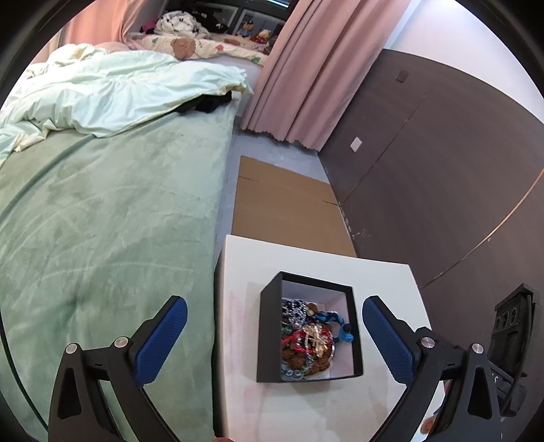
Q: am i right that the spot at x=275, y=230 is further from camera than the spot at x=194, y=122
Reply YES or NO.
A: YES
Q: Is it the case that the spot at x=361, y=193 lies farther from the camera than the spot at x=344, y=167? Reply YES or NO.
A: NO
Q: The spot at x=261, y=177 is how far from the spot at x=261, y=113 (inches)? Round it. Just the number.
A: 22
Q: Please compute the straight-line distance between the spot at x=344, y=167 and the spot at x=361, y=193. Measure in inches. Round it. Just the number.
A: 11
Q: Camera-to-spot at x=261, y=177 range (inches)? Round it. Just the number.
A: 47
